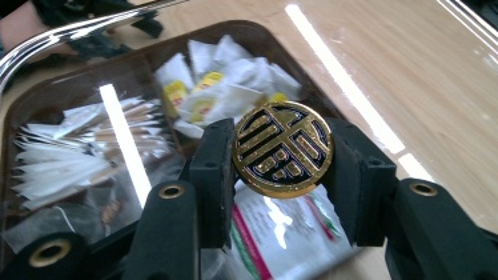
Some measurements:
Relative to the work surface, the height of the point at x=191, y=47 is 55 mm.
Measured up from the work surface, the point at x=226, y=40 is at 48 mm.
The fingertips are 153 mm off the work surface.
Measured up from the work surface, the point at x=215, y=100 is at 52 mm.
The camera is 247 mm above the work surface.
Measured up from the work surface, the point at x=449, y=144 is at 0 mm.
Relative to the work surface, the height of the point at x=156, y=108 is 38 mm.
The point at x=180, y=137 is 50 mm above the work surface.
